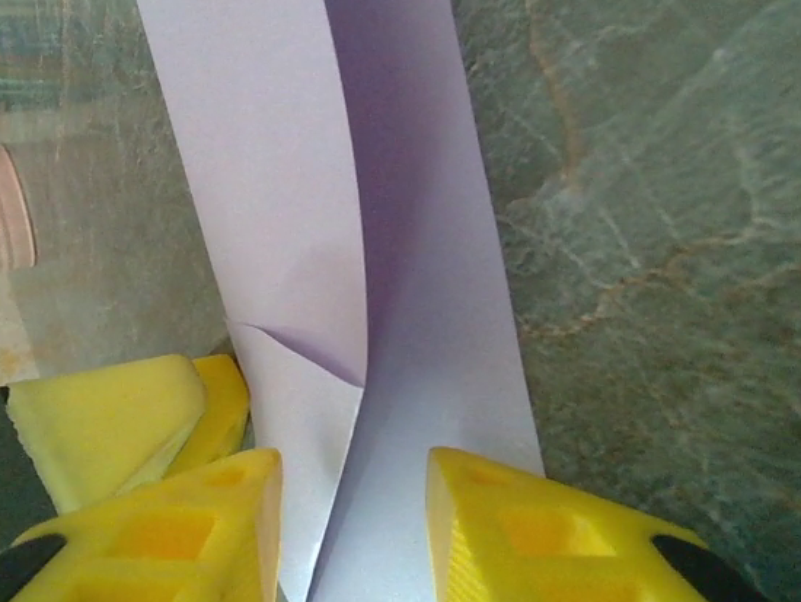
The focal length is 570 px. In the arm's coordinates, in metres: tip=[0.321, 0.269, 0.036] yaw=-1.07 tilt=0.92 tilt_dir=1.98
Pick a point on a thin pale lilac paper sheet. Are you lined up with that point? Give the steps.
Thin pale lilac paper sheet: pixel (417, 337)
Where the gripper would land if lowered vertically: (429, 434)
Error right in the picture ≈ -0.004 m
Error up in the picture ≈ 0.018 m
Picture right, in the arm's axes = (cos(yaw), sin(yaw)) = (cos(-1.07), sin(-1.07)) = (0.480, -0.877)
Picture up, in the arm's axes = (-sin(yaw), cos(yaw)) = (0.877, 0.480)
Move = error right × picture right + error up × picture up = -0.004 × (0.480, -0.877) + 0.018 × (0.877, 0.480) = (0.014, 0.012) m
Target = tip + move = (0.321, 0.269) + (0.014, 0.012) = (0.335, 0.281) m
Length of the move = √(0.014² + 0.012²) = 0.018 m
Lined up (within 0.02 m)? 0.018 < 0.02, so yes
